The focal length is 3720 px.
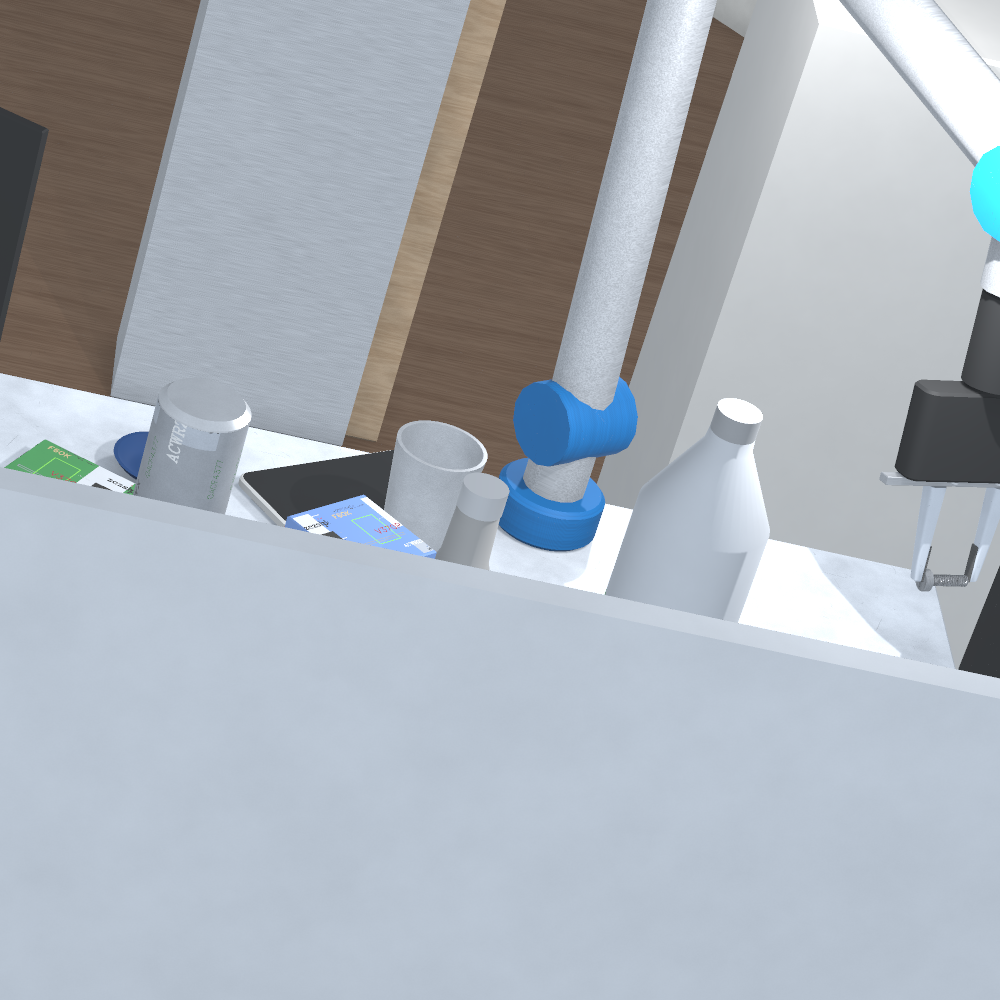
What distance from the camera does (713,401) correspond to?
3.583 meters

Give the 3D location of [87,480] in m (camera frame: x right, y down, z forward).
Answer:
(-0.293, -0.014, 2.642)

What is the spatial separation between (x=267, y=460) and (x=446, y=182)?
1660 millimetres

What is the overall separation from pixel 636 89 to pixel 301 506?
0.390 m

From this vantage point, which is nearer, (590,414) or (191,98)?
(590,414)

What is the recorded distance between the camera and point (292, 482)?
2724mm

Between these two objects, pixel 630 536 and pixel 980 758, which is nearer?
pixel 980 758

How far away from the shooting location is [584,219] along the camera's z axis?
17.217 ft

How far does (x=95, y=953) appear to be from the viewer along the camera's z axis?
79.39 inches

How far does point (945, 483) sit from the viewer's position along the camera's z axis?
8.023 ft

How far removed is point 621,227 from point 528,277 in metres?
2.409

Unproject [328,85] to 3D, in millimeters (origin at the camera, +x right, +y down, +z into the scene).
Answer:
(-197, -476, 4275)

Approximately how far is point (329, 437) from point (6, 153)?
7.631 ft

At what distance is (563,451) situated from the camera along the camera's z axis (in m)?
2.704

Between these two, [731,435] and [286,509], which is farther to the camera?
[286,509]

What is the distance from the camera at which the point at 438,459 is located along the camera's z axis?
105.47 inches

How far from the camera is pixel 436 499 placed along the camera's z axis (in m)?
2.629
